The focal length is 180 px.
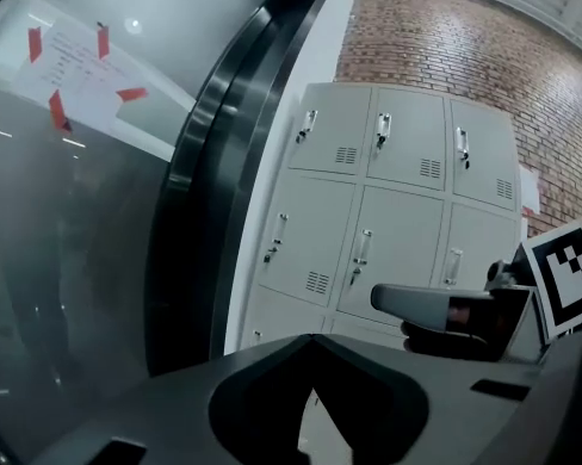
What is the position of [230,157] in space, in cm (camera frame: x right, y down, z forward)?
(-18.9, -23.1, 53.7)

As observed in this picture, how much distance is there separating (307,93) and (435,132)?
0.547 metres

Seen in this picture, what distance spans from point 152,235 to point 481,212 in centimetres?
103.8

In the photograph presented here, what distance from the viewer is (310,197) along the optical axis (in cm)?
61.0

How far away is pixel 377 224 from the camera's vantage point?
514mm

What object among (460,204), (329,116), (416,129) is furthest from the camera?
(329,116)

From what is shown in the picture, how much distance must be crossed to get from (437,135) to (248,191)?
2.208ft

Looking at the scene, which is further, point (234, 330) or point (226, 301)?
point (234, 330)

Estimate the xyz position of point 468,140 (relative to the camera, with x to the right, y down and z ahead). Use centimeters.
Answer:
(60.9, -34.5, 42.1)

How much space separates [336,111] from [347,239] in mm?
503

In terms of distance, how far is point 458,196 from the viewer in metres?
0.423

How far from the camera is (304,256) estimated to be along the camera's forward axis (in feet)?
1.933

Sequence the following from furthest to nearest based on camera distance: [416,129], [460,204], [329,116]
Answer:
[329,116]
[416,129]
[460,204]

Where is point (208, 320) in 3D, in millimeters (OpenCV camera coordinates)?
(-259, 263, 499)

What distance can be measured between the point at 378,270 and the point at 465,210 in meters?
0.347

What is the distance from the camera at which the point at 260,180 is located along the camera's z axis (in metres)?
0.668

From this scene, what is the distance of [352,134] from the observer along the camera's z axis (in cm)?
58.4

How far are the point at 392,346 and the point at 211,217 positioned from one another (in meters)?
0.685

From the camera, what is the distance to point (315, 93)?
0.668 metres

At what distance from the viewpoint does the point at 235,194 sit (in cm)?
51.2

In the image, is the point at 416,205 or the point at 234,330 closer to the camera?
the point at 416,205

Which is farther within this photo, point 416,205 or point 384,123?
point 384,123

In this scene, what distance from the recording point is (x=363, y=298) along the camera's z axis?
19.64 inches
